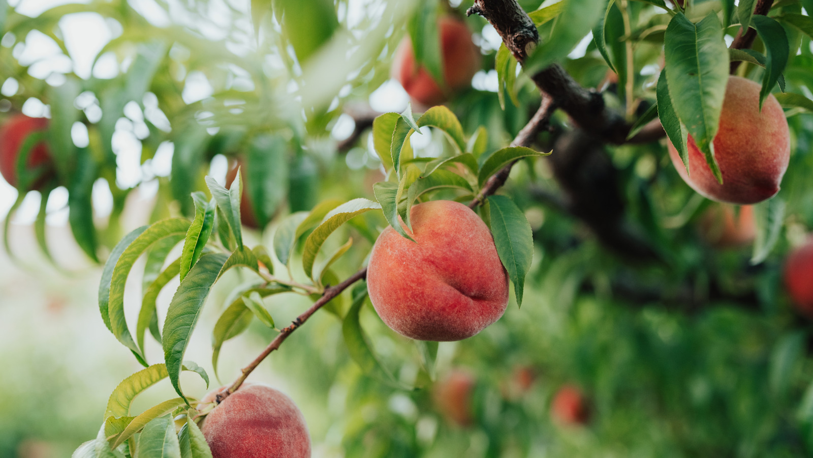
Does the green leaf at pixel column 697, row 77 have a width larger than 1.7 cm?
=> yes
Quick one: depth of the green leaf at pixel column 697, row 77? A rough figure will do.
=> 31 cm
